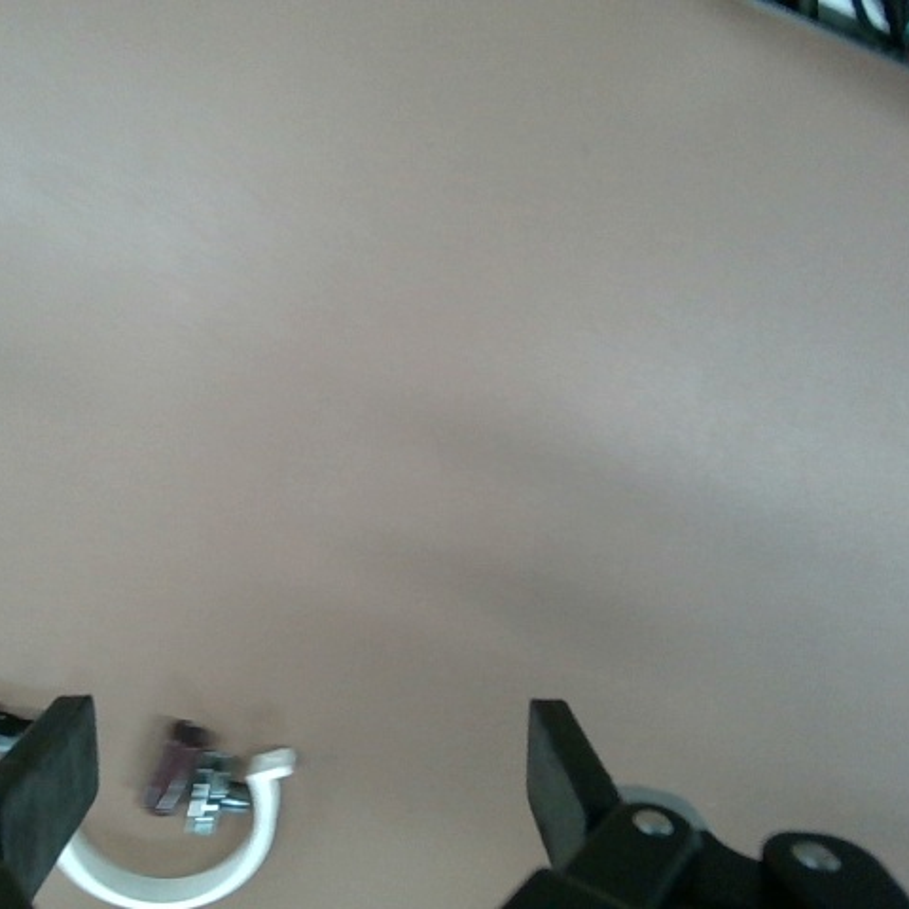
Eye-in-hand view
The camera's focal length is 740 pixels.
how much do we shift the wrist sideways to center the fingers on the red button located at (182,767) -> Left: 4.4 in.
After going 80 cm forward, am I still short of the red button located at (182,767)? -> No.
